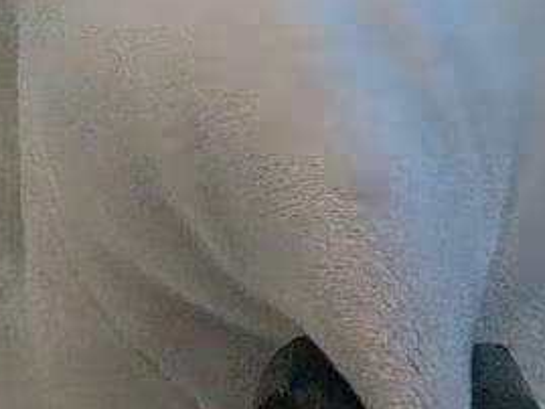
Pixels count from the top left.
Looking through the camera, the spot at (x=268, y=71) is about 87 mm away.
The spot at (x=398, y=189) is at a depth of 76 mm.
The spot at (x=154, y=351) is at a depth of 156 mm.
As far as I can tell, the spot at (x=385, y=156) is 78 mm from the camera.
From the lens, the spot at (x=183, y=75) is about 96 mm away.
Looking through the camera, the spot at (x=444, y=345) is about 70 mm away.
The depth at the spot at (x=355, y=403) is 69 mm.
Taking depth into account, the spot at (x=183, y=75) and the spot at (x=398, y=189) are 32 mm apart.
